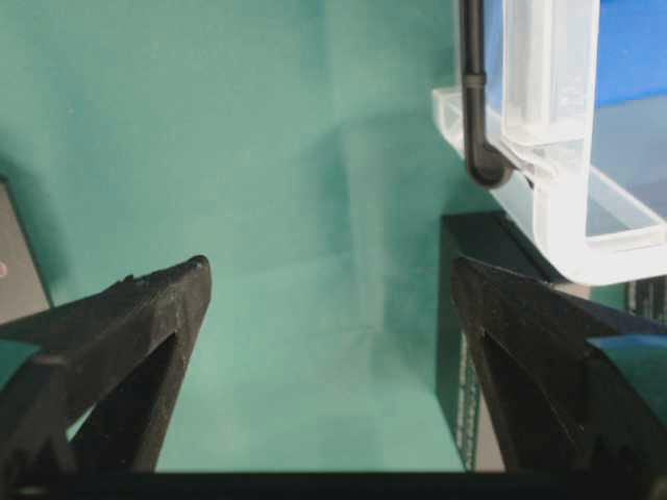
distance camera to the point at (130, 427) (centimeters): 13
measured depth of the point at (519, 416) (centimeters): 13
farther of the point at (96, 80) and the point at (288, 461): point at (288, 461)
